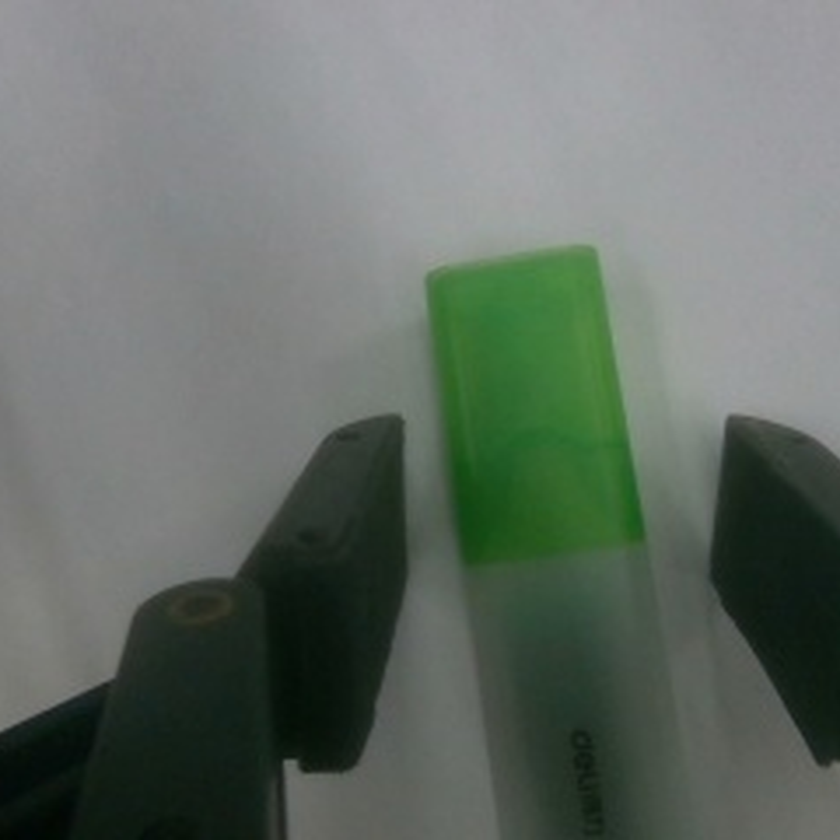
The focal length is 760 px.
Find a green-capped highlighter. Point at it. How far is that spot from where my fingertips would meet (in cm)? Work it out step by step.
Where the fingertips would meet: pixel (553, 464), depth: about 11.2 cm
Green-capped highlighter: pixel (561, 603), depth: about 9.6 cm
Ahead = object depth - fingertip depth = 9.6 - 11.2 = -1.6 cm
Right of the fingertips: about 0.0 cm
Down from the fingertips: about 1.7 cm
Total distance = sqrt(ahead^2 + right^2 + down^2) = sqrt((-1.6)^2 + 0.0^2 + 1.7^2) = 2.3 cm
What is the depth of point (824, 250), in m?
0.12
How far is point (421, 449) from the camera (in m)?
0.12
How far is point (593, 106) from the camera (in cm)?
12.1
